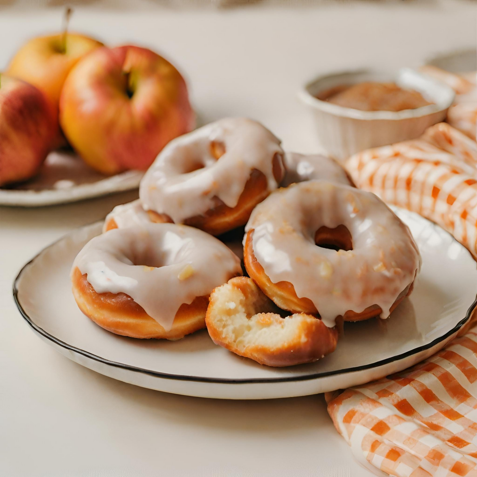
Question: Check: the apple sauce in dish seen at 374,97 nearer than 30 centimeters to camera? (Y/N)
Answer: N.

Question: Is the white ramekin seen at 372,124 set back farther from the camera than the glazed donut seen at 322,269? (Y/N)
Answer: Y.

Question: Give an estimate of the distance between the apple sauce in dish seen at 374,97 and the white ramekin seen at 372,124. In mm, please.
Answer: 46 millimeters.

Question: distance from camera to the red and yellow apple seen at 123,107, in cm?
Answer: 55.7 centimeters.

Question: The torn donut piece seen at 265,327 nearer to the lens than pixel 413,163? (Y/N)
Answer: Y.

